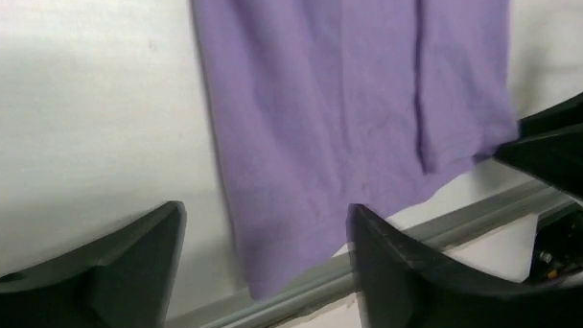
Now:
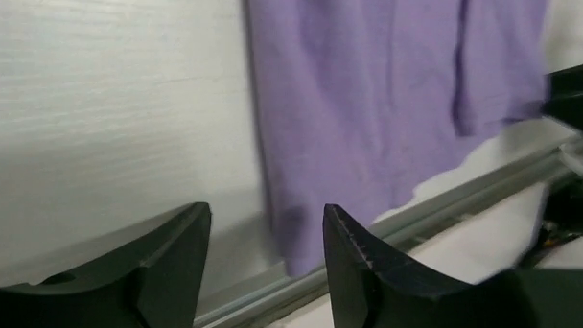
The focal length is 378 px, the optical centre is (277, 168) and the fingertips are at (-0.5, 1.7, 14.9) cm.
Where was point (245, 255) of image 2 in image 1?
[212, 281]
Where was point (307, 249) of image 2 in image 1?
[271, 273]
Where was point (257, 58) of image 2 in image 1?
[215, 119]
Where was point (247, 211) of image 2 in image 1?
[212, 244]
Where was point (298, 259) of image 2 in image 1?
[263, 283]
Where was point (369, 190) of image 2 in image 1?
[328, 223]
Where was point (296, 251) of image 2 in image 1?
[260, 275]
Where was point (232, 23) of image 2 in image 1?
[194, 92]
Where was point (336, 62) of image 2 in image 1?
[286, 116]
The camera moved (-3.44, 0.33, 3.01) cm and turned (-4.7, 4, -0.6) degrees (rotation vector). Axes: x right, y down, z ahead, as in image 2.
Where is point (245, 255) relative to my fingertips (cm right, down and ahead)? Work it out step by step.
In image 1: (212, 281)
Lens distortion: small
With the camera's turn undone = (212, 281) rotated by (4.7, -4, 0.6) degrees = (185, 249)
Parallax in x = 185 - 245 = -60 px
Pixels from centre = 185 - 277 = -92 px
Depth = (focal length · move right - pixels from centre · move ahead) / parallax = (378 · (-3.44) - (-92) · 3.01) / (-60) = (-1300.32 - (-276.92)) / (-60) = -1023.4 / (-60) = 17.1 cm
Right of the camera = (x - centre x) · depth / focal length = (245 - 277) · 17.1 / 378 = -1.4 cm
Down from the camera = (y - centre y) · depth / focal length = (255 - 168) · 17.1 / 378 = 3.9 cm
Offset = (right, down, depth) - fingertips = (-1.4, 3.9, 17.1) - (-0.5, 1.7, 14.9) = (-0.9, 2.2, 2.2) cm
Would closing now pinch that exact spot? no
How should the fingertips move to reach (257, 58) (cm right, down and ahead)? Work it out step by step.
In image 1: (215, 119)
Lens distortion: small
With the camera's turn undone = (215, 119) rotated by (4.7, -4, 0.6) degrees = (187, 85)
Parallax in x = 187 - 257 = -70 px
Pixels from centre = 187 - 277 = -90 px
Depth = (focal length · move right - pixels from centre · move ahead) / parallax = (378 · (-3.44) - (-90) · 3.01) / (-70) = (-1300.32 - (-270.9)) / (-70) = -1029.42 / (-70) = 14.7 cm
Right of the camera = (x - centre x) · depth / focal length = (257 - 277) · 14.7 / 378 = -0.8 cm
Down from the camera = (y - centre y) · depth / focal length = (58 - 168) · 14.7 / 378 = -4.3 cm
Offset = (right, down, depth) - fingertips = (-0.8, -4.3, 14.7) - (-0.5, 1.7, 14.9) = (-0.3, -6.0, -0.2) cm
Would closing now pinch that exact spot? no
